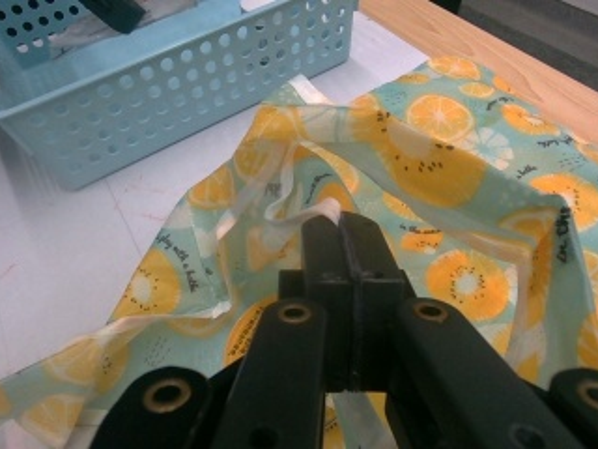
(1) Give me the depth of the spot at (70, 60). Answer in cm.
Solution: roughly 40.8cm
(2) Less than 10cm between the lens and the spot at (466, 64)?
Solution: no
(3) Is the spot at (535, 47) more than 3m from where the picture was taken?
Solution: no
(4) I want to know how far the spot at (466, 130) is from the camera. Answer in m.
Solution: roughly 0.304m
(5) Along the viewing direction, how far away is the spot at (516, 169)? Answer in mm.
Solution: roughly 282mm
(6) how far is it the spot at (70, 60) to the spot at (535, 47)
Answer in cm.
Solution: roughly 153.8cm
